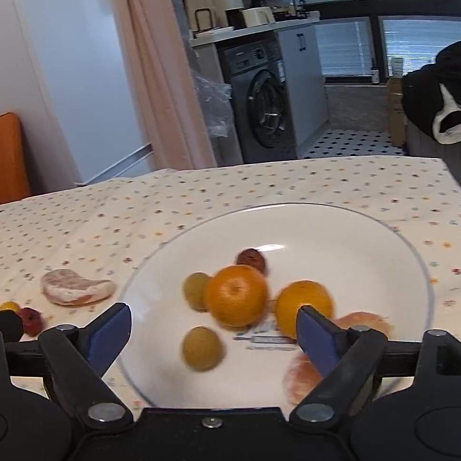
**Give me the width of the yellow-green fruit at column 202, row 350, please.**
2.6 centimetres

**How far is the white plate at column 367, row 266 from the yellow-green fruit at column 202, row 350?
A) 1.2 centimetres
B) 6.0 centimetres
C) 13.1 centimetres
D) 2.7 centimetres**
C) 13.1 centimetres

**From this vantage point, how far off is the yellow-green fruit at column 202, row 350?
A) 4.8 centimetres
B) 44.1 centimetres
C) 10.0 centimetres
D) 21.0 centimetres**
D) 21.0 centimetres

